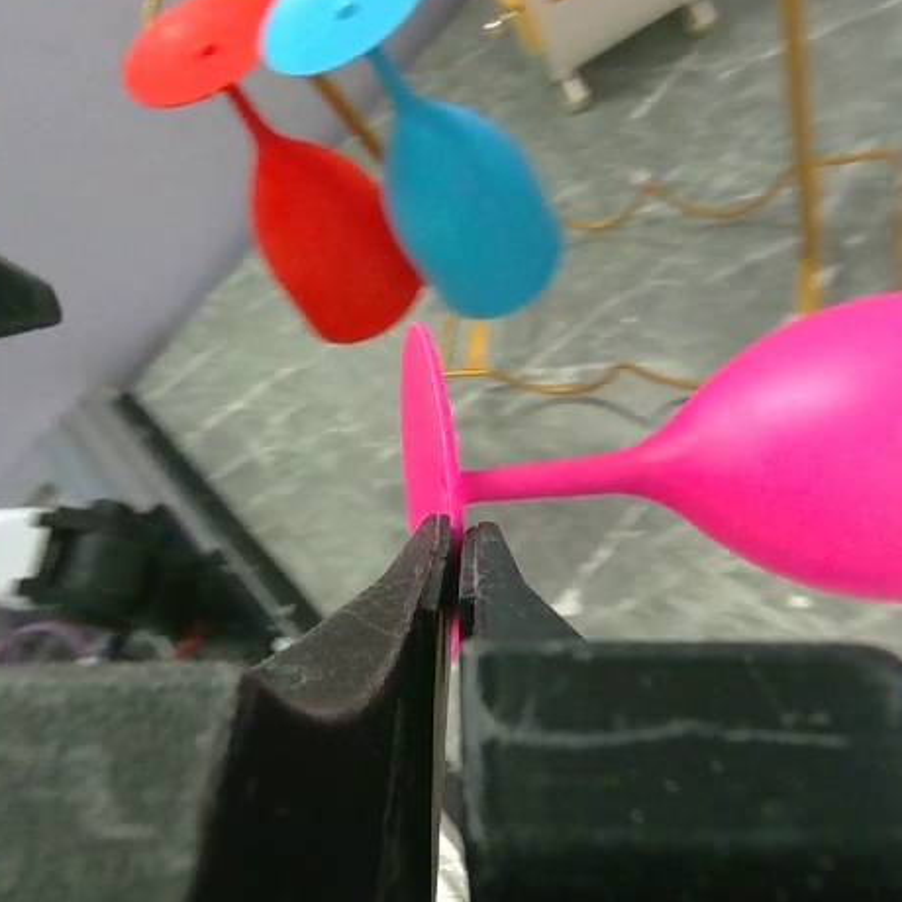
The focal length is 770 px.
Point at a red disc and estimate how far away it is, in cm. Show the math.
Location: (197, 50)
Endpoints: (124, 84), (268, 12)
Size in the image = sqrt((268 - 124)^2 + (84 - 12)^2) = 161 px
Physical size: about 6.8 cm
Distance from the camera = focal length * physical size / size in the image = 770 * 6.8 / 161 = 32.5 cm
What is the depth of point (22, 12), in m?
0.591
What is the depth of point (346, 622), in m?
0.093
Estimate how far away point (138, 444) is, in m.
0.741
